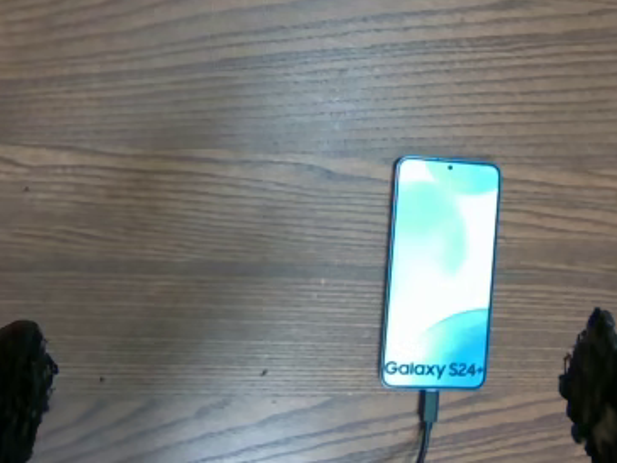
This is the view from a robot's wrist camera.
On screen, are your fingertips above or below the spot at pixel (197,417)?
above
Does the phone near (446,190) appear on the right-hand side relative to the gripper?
yes
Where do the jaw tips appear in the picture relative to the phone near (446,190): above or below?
below
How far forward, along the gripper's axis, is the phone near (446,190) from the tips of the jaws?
about 25.9 cm
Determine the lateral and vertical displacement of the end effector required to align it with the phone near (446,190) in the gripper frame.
right by 8.8 cm, down by 11.4 cm
